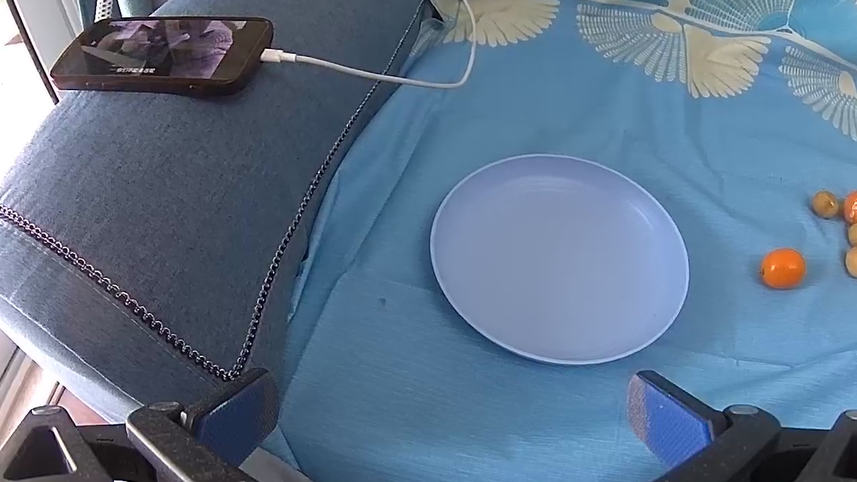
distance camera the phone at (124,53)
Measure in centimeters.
around 29.3cm
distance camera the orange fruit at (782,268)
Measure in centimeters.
around 37.5cm
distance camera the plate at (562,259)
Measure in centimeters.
around 39.8cm
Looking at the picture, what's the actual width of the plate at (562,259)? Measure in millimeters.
around 192mm
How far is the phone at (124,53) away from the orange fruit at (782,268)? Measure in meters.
around 0.512m
